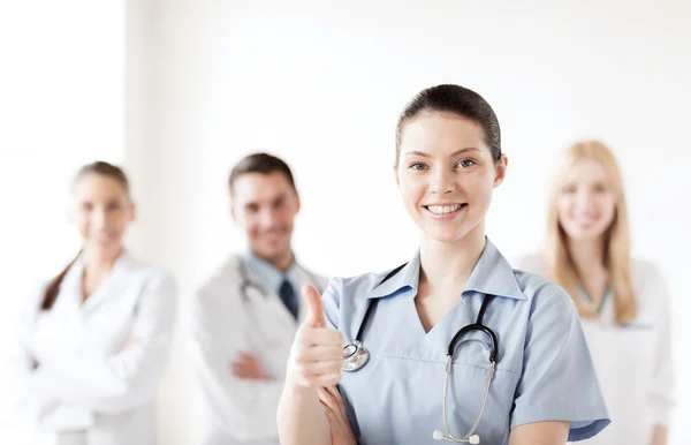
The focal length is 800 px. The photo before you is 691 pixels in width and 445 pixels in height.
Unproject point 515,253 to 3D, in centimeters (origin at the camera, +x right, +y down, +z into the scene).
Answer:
(80, 14, 376)

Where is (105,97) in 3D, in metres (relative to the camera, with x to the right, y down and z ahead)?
(-1.27, -0.66, 4.23)

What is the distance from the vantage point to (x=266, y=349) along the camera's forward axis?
2688 millimetres

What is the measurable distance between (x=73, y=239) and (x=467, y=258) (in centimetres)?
313

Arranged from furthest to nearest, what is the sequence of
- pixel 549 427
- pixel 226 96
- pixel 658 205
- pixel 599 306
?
pixel 226 96
pixel 658 205
pixel 599 306
pixel 549 427

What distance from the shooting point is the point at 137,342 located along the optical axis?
2.75m

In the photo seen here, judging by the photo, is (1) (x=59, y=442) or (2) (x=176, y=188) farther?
(2) (x=176, y=188)

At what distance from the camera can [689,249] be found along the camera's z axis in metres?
3.58

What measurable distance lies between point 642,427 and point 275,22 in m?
2.85

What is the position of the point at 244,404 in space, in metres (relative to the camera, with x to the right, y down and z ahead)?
(-0.32, 0.58, 2.55)

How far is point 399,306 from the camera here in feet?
4.56

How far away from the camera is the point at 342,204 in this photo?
4105mm

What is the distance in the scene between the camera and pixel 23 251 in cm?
396

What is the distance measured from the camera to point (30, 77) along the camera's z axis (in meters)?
4.02

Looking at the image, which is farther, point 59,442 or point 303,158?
point 303,158

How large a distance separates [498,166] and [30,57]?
3.30 meters

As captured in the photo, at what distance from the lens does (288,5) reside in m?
4.31

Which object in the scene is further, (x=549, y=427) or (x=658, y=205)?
(x=658, y=205)

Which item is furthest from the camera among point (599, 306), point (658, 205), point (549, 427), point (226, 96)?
point (226, 96)

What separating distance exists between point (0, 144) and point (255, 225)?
190 cm

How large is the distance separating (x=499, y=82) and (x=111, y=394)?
230cm

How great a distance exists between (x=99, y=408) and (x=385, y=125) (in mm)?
2065

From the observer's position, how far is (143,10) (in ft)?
14.5
